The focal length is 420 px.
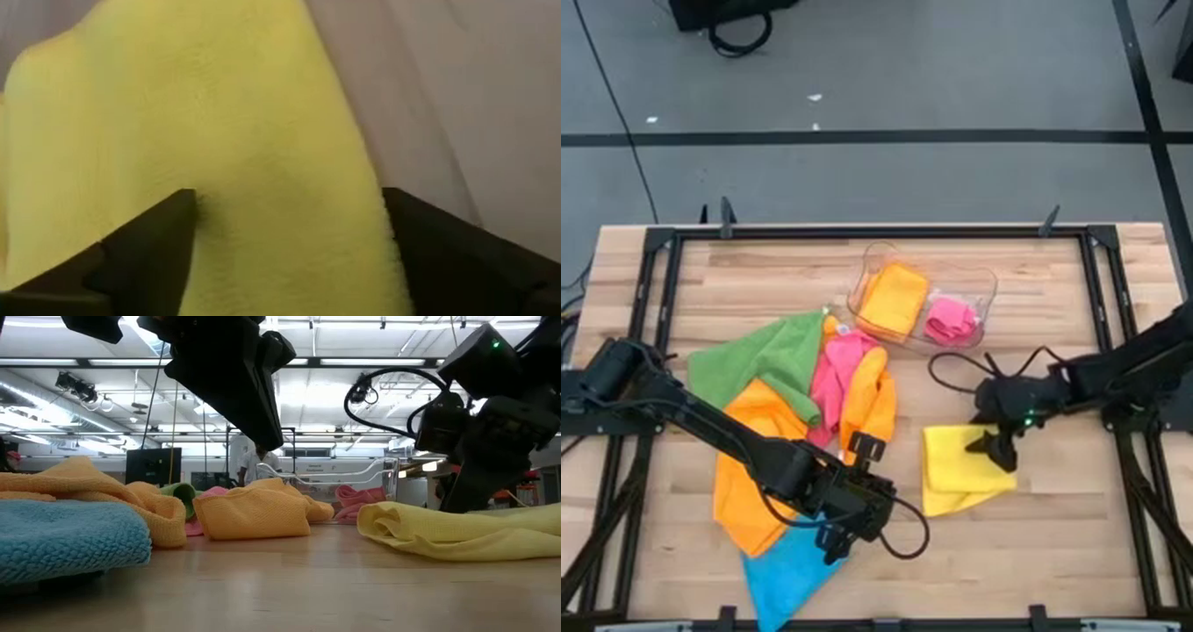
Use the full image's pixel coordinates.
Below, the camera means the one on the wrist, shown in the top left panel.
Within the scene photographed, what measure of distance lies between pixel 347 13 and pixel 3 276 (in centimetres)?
14.7

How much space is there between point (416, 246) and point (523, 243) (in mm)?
26

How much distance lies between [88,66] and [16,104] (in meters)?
0.034

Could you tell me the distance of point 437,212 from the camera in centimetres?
9.3

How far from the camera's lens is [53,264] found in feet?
0.426

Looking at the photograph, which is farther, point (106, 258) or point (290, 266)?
point (290, 266)

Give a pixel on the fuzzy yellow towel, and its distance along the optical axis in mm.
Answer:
(232, 92), 118 mm

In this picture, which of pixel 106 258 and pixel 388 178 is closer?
pixel 106 258

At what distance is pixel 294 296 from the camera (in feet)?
0.338

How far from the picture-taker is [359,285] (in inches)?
3.89

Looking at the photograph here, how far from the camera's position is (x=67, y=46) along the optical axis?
0.142 meters

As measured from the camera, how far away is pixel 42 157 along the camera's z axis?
0.139 metres

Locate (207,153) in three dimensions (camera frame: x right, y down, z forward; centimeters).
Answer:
(-2.1, -0.1, 11.6)

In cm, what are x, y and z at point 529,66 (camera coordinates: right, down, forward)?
(6.2, -2.3, 10.5)

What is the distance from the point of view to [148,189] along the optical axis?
0.121m

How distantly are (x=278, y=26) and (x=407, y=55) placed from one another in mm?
38

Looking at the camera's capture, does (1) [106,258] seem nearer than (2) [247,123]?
Yes

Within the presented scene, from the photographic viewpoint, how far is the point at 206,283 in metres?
0.111
